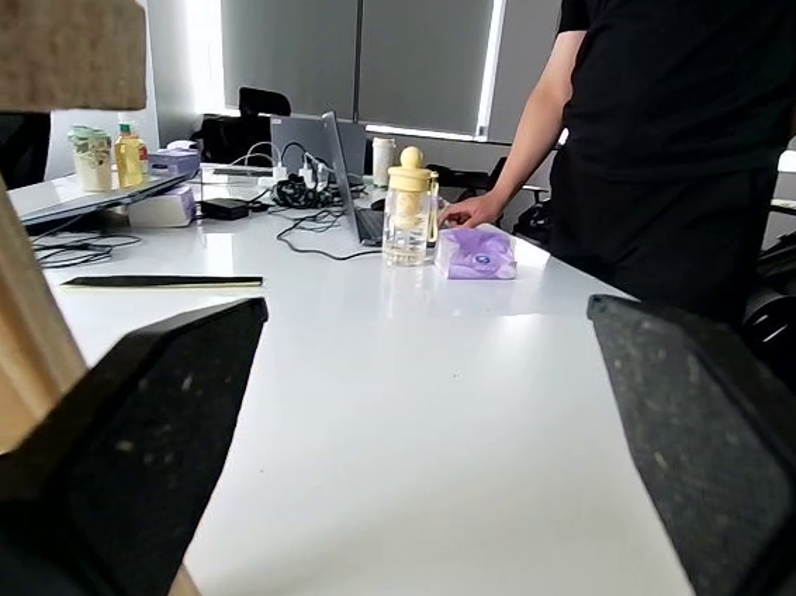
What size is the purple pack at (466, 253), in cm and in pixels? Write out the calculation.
True size ≈ 12.2 cm
Edges: (438, 253), (514, 253)
Size in the image = 514 - 438 = 76 px
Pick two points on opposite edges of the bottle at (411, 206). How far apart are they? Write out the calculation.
True size ≈ 7.8 cm
Edges: (385, 205), (433, 208)
Size in the image = sqrt((433 - 385)^2 + (208 - 205)^2) = 48 px
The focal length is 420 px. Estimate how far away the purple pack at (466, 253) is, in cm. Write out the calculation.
Distance = focal length * true size / size in the image = 420 * 12.2 / 76 = 67.4 cm
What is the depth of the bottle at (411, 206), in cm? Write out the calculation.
Distance = focal length * true size / size in the image = 420 * 7.8 / 48 = 68.2 cm
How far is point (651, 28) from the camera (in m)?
0.638
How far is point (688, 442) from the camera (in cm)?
6.5
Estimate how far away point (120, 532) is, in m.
0.058
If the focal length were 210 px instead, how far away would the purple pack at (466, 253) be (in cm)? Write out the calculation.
Distance = focal length * true size / size in the image = 210 * 12.2 / 76 = 33.7 cm
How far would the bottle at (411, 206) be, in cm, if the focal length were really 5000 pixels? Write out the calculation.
Distance = focal length * true size / size in the image = 5000 * 7.8 / 48 = 812.5 cm
